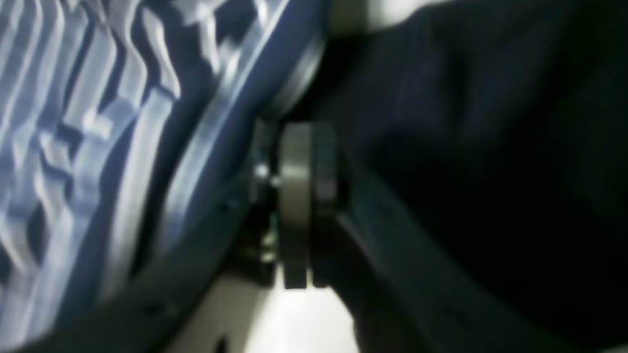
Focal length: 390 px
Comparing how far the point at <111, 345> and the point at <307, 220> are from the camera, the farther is the point at <307, 220>.
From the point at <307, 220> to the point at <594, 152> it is 9.1 cm.
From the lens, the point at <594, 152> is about 11.8 cm away.
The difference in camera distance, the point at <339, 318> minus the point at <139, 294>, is 10.1 cm.
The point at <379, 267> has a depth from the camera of 6.8 cm.
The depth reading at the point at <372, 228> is 7.6 cm.
